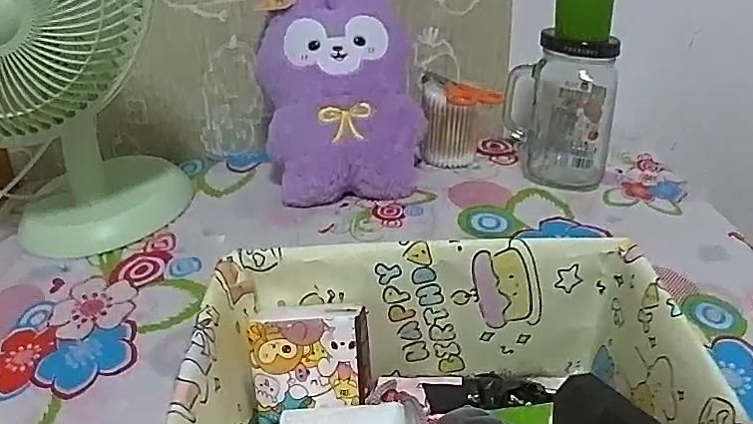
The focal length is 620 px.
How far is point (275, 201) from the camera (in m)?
0.53
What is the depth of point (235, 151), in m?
0.62
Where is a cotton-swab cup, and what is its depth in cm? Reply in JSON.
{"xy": [450, 117], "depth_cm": 55.6}
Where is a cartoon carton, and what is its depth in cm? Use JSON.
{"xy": [305, 366], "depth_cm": 26.1}
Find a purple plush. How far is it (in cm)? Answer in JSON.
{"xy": [340, 102], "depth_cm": 48.9}
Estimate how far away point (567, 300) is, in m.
0.29
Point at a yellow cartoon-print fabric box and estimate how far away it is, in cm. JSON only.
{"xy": [674, 341], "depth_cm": 23.2}
